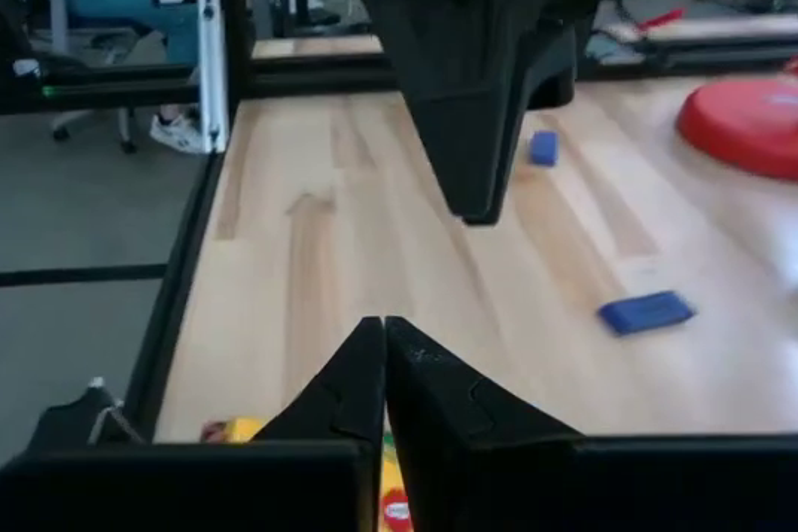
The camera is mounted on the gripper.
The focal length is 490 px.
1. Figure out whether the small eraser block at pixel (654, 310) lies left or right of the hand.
The small eraser block at pixel (654, 310)? right.
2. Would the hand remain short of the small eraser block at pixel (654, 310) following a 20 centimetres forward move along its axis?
no
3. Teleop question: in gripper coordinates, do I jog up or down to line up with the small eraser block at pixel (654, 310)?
The gripper should go down.
